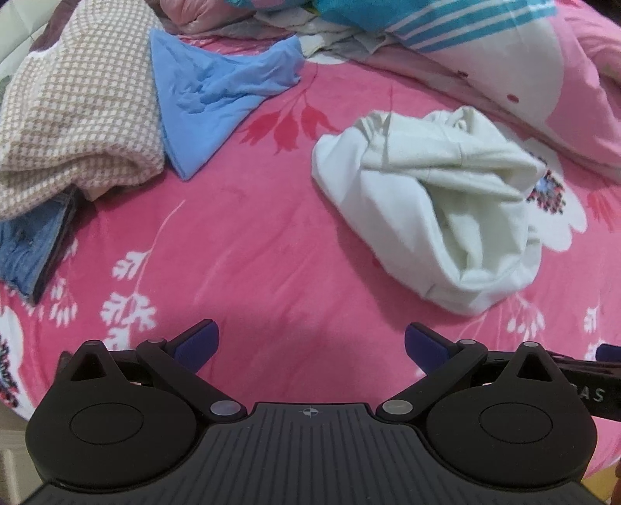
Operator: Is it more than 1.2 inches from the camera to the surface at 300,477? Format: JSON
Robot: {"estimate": true}
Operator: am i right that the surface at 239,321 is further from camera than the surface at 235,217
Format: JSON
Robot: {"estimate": false}
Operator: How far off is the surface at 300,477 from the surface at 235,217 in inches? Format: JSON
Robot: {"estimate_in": 11.3}
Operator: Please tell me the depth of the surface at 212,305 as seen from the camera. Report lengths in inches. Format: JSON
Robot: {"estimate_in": 10.3}
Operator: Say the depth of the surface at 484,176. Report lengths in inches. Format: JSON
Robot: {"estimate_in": 7.2}
